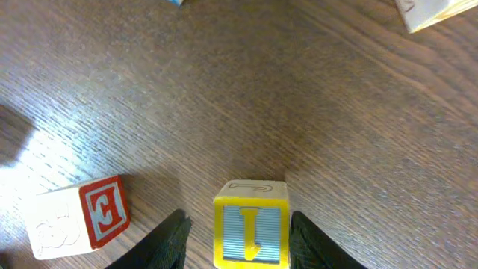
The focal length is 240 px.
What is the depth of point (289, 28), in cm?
11.9
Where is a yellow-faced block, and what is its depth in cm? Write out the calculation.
Pixel: (251, 201)
Edge pixels: (214, 224), (288, 224)
Size in pixels = 288 - 214 = 74 px
Physical size ≈ 2.9 cm
Distance from the camera = focal length · physical size / size in pixels = 240 · 2.9 / 74 = 9.4 cm
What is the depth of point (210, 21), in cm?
12.5
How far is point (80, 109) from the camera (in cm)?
13.8
